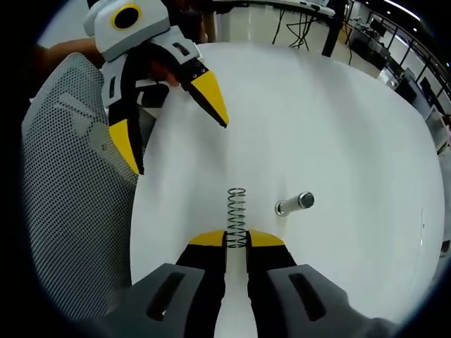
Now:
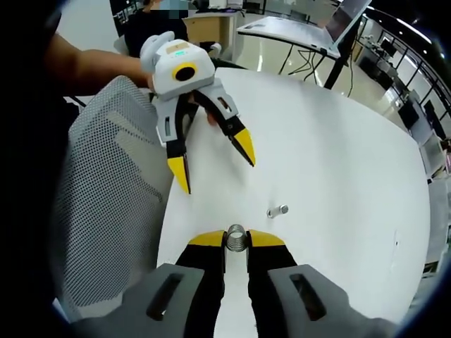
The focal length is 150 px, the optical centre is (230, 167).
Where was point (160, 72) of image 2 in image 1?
[97, 23]
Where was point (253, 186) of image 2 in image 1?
[249, 167]
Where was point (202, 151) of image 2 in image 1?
[176, 128]
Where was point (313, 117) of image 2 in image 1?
[318, 81]
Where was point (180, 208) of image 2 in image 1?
[148, 208]
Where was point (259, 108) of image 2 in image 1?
[249, 73]
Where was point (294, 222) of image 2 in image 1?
[316, 216]
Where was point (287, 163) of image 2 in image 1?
[295, 133]
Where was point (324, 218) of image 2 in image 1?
[354, 206]
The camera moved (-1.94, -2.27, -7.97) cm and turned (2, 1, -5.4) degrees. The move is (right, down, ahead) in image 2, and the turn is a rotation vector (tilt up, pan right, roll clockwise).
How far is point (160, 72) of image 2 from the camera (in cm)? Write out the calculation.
In image 1: (97, 23)
Lens distortion: too large to triangulate
Depth ≈ 11.4 cm
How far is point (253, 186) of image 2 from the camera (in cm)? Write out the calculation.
In image 1: (249, 167)
Lens distortion: small
With the camera's turn undone = (249, 167) rotated by (-2, -1, 5.4) degrees = (246, 174)
Disparity in y = 174 − 186 = -12 px
Pixels from centre = 174 − 167 = 7 px
Depth = (focal length × move down − pixels from centre × move ahead) / disparity = (150 × (-2.27) − 7 × (-7.97)) / (-12) = (-340.5 − (-55.79)) / (-12) = -284.71 / (-12) = 23.7 cm
